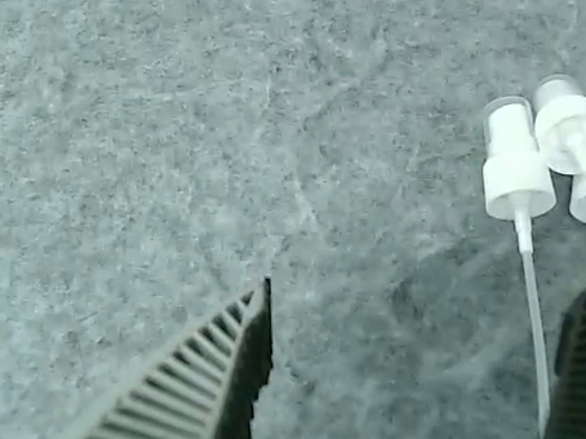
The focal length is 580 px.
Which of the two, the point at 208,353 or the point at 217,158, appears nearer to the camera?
the point at 208,353

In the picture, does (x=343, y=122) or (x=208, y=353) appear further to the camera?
(x=343, y=122)

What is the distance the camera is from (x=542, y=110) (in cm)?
18.1

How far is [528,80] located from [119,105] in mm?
148

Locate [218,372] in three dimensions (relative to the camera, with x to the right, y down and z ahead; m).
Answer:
(-0.012, 0.025, 0.098)

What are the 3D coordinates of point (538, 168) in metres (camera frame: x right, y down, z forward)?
(0.076, -0.016, 0.174)

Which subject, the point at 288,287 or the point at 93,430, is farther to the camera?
the point at 288,287

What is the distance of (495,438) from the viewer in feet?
0.544

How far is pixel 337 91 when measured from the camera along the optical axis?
20.9 cm

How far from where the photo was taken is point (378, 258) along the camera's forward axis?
18.7 centimetres

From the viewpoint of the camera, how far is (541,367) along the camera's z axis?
0.558 feet

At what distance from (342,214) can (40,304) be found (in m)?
0.103

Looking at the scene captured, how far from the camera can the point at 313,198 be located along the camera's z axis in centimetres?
19.7

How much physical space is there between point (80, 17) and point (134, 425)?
19.3 centimetres

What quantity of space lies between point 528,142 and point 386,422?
96 millimetres

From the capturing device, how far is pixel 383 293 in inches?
7.22

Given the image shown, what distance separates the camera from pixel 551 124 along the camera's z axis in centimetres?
17.6

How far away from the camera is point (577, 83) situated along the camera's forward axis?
0.641 ft

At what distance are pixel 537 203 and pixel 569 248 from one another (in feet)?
0.067

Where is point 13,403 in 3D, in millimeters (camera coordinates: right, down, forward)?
(-85, 56, 188)

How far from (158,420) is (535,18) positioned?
0.191m
